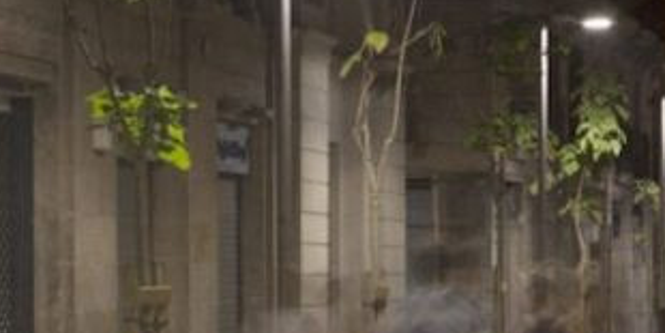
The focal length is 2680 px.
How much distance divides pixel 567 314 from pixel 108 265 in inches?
371

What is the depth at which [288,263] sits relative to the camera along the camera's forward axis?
1908 centimetres

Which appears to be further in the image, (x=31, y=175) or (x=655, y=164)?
(x=655, y=164)

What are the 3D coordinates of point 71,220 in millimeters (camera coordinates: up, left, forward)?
(-477, 2325, 23807)

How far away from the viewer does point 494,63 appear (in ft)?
102

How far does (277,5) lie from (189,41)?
8.61 metres

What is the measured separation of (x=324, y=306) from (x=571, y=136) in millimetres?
19225

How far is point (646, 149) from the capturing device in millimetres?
65672

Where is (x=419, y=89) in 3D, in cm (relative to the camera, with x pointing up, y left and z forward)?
(128, -144, 4468)

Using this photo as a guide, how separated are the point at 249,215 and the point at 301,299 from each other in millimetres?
1132

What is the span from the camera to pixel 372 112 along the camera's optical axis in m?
36.1

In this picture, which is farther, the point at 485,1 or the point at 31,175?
the point at 485,1

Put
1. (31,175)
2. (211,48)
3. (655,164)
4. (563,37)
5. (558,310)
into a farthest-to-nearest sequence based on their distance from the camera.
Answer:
(655,164), (563,37), (211,48), (31,175), (558,310)

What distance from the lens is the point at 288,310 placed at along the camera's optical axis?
1885 centimetres

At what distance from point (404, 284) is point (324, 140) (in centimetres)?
738

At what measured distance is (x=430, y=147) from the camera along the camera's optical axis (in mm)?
44685

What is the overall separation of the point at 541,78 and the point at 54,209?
33.6 feet

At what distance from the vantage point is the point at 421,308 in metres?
14.7

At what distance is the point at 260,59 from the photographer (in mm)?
30099

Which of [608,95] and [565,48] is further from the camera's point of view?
[608,95]

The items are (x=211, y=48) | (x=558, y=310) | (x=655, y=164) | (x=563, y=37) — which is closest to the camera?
(x=558, y=310)

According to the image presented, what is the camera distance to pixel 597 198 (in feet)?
159

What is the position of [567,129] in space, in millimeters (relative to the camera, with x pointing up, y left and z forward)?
(680, -4398, 50363)
